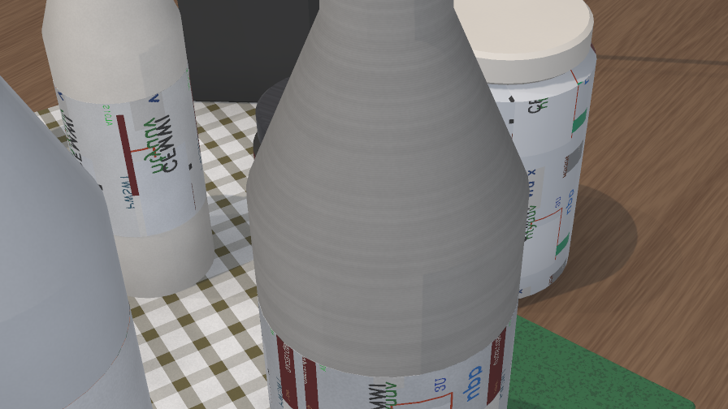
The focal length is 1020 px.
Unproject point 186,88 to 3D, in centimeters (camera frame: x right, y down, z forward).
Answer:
(-8.0, -5.2, 46.0)

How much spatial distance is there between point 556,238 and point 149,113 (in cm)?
19.7

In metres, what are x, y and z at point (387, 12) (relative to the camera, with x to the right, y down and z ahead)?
(0.005, -0.043, 0.225)

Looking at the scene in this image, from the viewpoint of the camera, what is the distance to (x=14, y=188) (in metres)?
0.23

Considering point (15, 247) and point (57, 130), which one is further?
point (57, 130)

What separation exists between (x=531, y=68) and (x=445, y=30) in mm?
189

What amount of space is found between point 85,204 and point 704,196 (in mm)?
405

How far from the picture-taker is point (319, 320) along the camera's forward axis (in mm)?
260

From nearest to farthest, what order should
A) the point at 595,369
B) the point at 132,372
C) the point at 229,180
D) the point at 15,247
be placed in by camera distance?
1. the point at 15,247
2. the point at 132,372
3. the point at 595,369
4. the point at 229,180

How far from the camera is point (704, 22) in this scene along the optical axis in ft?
2.37

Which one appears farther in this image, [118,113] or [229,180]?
[229,180]

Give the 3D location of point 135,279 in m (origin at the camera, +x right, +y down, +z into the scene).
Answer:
(-0.113, 0.037, 0.500)

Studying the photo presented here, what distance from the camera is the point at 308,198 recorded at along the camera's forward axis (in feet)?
0.81

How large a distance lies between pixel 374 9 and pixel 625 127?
1.397ft

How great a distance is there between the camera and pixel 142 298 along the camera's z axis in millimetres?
508

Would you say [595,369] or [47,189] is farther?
[595,369]

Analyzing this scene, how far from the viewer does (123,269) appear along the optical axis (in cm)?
49.8

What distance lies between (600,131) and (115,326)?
1.356 feet

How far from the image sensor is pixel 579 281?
1.683 ft

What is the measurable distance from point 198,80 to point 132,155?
0.19 m

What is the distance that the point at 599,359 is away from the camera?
0.42 m

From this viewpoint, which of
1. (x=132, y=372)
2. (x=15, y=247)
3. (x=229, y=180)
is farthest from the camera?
(x=229, y=180)

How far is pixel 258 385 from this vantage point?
1.513 ft
